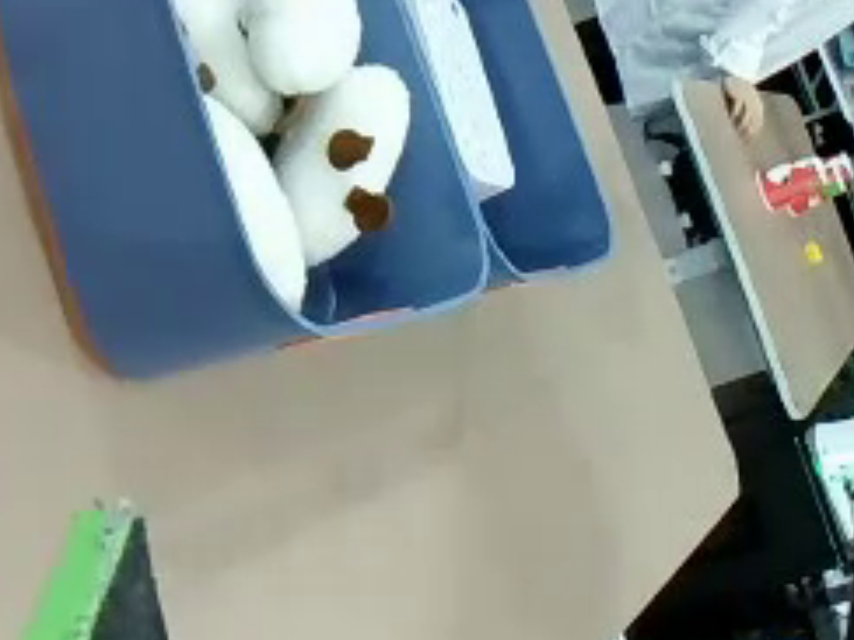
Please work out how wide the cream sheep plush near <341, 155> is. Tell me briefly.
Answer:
Close to 0.059 m.
